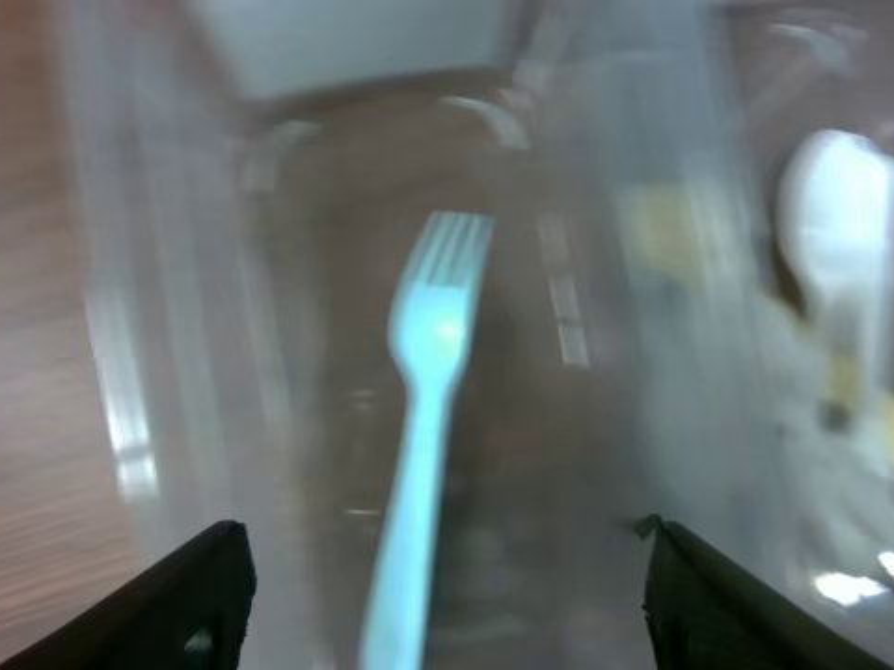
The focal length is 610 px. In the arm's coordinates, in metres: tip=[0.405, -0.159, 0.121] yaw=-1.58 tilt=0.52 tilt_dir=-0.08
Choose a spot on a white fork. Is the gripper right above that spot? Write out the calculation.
White fork: at (434, 309)
Where the gripper would land: (436, 450)
Gap right in the picture ≈ -0.001 m
Gap up in the picture ≈ 0.052 m
Picture right, in the arm's axes = (cos(yaw), sin(yaw)) = (cos(-1.58), sin(-1.58)) = (-0.009, -1.000)
Picture up, in the arm's axes = (-sin(yaw), cos(yaw)) = (1.000, -0.009)
Move = gap right * picture right + gap up * picture up = -0.001 * (-0.009, -1.000) + 0.052 * (1.000, -0.009) = (0.052, 0.001) m
Target = tip + move = (0.405, -0.159) + (0.052, 0.001) = (0.457, -0.158) m
Distance to move = sqrt(0.052^2 + 0.001^2) = 0.052 m
Lined up (within 0.02 m)? 0.052 >= 0.02, so no
